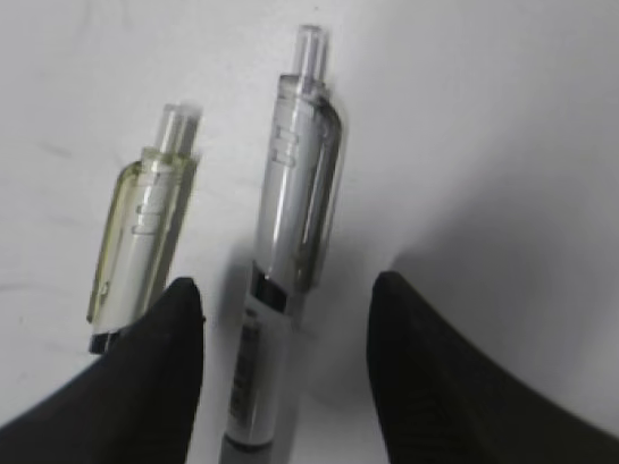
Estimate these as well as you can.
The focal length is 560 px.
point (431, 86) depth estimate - 114 millimeters
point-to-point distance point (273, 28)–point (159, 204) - 44 millimeters
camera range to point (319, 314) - 129 millimeters
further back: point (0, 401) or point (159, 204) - point (0, 401)
